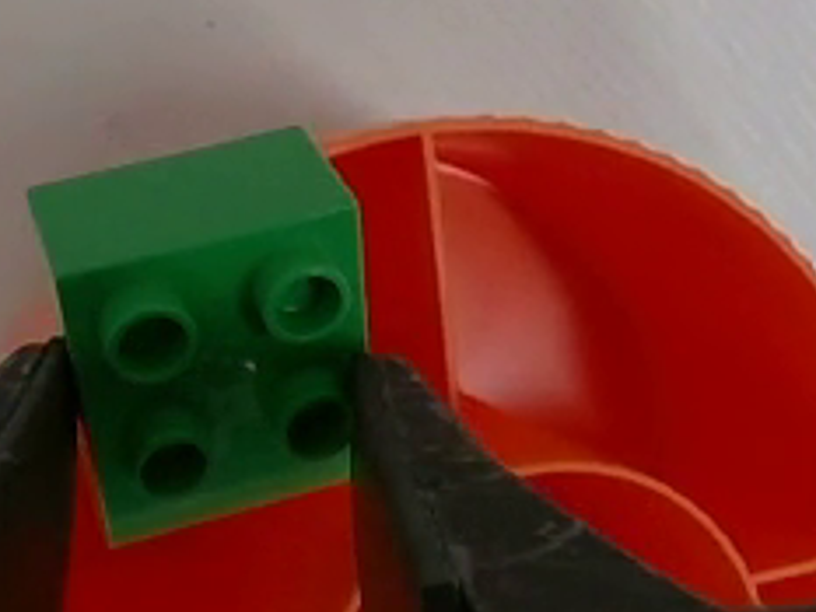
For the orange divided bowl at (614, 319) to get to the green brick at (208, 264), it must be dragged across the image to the left.
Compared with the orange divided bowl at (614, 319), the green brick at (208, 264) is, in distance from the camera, closer.
